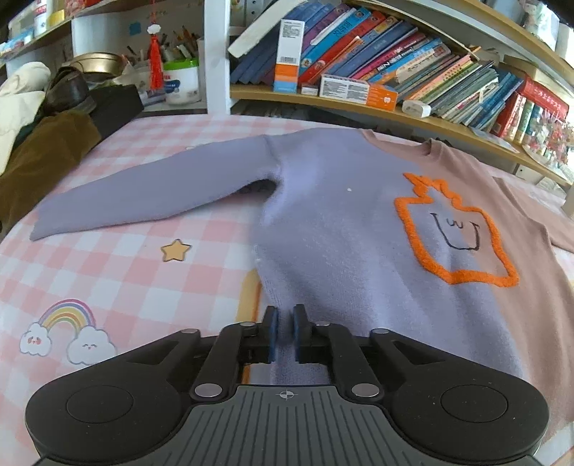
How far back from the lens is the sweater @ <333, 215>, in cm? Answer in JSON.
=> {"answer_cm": 23.9}
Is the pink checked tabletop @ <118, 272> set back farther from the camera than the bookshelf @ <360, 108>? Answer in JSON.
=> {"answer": false}
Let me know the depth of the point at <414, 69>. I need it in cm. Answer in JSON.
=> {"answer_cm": 41.9}
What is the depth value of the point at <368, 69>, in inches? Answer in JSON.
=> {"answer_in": 17.0}
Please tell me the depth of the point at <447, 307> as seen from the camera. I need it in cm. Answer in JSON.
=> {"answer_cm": 17.9}
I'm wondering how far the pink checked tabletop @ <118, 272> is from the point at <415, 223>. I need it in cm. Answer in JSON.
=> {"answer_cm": 27.6}
